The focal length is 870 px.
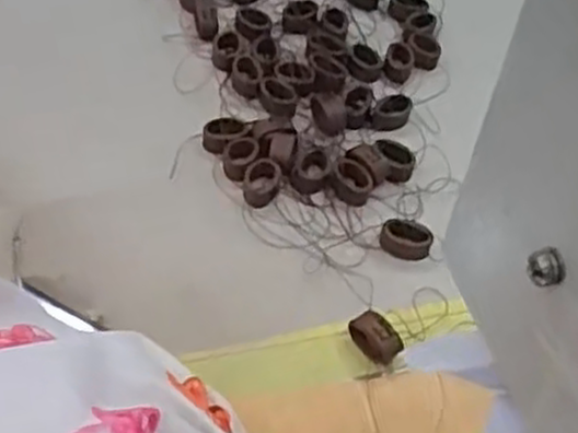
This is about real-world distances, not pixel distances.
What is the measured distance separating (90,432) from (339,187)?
0.188 m

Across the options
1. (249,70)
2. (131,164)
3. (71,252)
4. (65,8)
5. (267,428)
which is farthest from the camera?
(65,8)

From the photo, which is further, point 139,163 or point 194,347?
point 139,163

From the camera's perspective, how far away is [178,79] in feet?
1.373

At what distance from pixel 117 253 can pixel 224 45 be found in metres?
0.140

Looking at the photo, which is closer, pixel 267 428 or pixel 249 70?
pixel 267 428

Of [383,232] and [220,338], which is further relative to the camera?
[383,232]

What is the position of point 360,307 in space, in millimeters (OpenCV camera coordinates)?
(27, 34, 330)

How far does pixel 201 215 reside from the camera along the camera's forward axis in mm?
365

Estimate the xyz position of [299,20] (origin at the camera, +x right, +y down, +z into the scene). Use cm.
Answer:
(0.5, -10.3, 45.4)

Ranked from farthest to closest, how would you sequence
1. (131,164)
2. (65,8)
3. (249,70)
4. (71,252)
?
(65,8) → (249,70) → (131,164) → (71,252)

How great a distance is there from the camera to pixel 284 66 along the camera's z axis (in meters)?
0.421

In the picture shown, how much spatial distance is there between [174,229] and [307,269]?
58mm

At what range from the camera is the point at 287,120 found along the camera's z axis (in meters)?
0.394

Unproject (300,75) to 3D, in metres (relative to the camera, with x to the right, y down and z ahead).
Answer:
(0.005, -0.068, 0.420)

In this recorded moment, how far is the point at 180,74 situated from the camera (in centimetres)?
42.0

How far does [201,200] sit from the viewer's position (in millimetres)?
369

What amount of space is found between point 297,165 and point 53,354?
171mm

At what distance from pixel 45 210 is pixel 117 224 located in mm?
30

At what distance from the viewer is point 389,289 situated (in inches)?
13.67

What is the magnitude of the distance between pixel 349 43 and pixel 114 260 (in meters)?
0.183

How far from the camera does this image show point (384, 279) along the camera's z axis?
0.351 m

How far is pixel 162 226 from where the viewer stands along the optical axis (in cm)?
35.8
